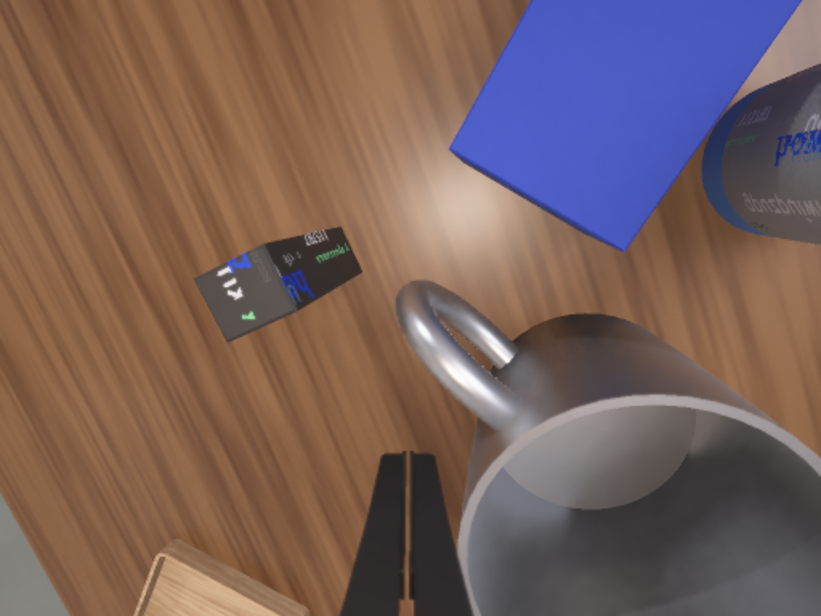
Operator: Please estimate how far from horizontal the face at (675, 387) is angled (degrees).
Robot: 89
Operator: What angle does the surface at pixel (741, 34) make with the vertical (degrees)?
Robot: 90
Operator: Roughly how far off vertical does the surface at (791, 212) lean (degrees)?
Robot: 0
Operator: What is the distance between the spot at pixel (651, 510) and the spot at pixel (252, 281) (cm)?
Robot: 15.3
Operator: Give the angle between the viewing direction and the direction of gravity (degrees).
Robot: 16
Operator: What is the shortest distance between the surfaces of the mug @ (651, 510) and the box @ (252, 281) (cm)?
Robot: 2.2
